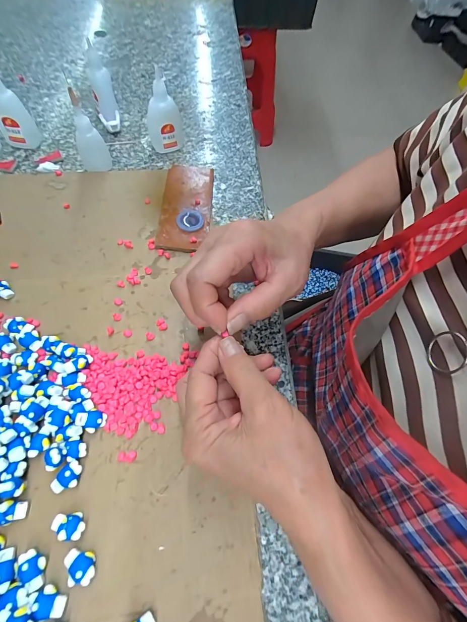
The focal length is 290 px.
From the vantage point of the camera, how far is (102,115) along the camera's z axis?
1.333 feet

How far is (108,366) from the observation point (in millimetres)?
249

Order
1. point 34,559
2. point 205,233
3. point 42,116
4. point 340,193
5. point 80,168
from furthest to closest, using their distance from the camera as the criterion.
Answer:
point 42,116
point 80,168
point 205,233
point 340,193
point 34,559

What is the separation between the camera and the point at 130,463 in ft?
0.724

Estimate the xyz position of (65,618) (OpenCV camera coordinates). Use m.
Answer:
(-0.103, 0.189, 0.177)

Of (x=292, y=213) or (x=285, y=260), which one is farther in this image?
(x=292, y=213)

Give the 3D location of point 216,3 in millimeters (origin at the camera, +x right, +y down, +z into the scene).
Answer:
(-42, -739, 689)

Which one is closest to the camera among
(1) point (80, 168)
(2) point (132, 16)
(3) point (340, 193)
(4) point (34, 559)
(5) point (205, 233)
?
(4) point (34, 559)

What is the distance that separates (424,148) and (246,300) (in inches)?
9.43

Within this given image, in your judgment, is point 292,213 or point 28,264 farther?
point 28,264

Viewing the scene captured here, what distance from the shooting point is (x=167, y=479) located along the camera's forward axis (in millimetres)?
217

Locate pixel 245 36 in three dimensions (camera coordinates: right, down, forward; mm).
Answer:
(51, -1171, 1224)

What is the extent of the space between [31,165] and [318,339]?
1.376 feet

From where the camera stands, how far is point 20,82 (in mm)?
461

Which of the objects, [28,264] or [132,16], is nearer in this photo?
[28,264]

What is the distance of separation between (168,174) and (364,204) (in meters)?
0.240

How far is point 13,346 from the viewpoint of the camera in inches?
9.86

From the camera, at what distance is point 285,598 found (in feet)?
0.629

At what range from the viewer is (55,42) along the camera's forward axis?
1.720ft

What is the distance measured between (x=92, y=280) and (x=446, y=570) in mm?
330

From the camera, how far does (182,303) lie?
0.202 m

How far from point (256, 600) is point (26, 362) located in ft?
0.806

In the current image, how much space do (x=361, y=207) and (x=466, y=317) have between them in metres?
0.165
